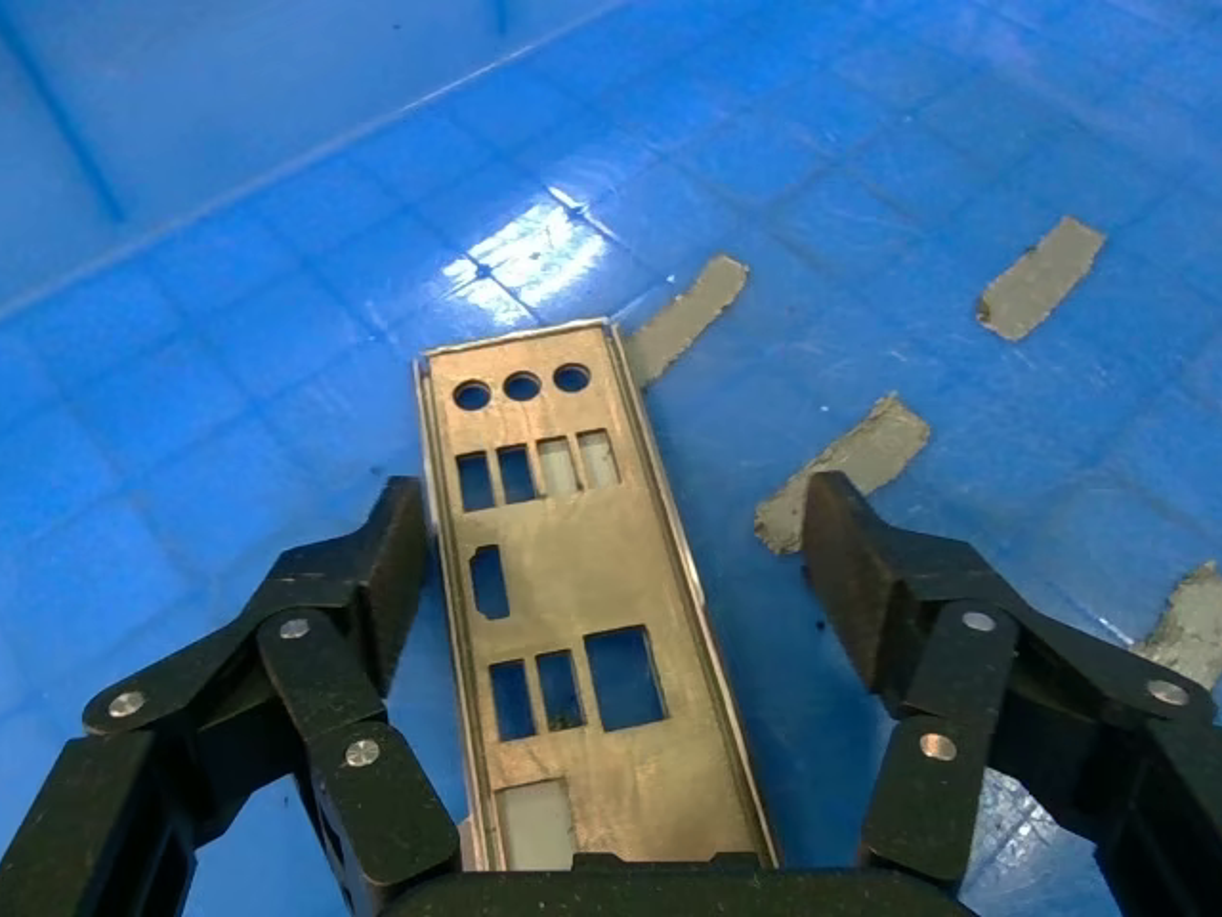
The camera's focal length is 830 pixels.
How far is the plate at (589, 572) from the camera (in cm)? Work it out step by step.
Real size ≈ 4.7 cm
Edges: (450, 615), (700, 590)
Size in the image = √((700 - 450)² + (615 - 590)²) = 251 px
Distance from the camera = focal length · real size / size in the image = 830 · 4.7 / 251 = 15.5 cm
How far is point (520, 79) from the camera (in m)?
0.234
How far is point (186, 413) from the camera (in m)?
0.186
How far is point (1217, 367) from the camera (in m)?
0.174
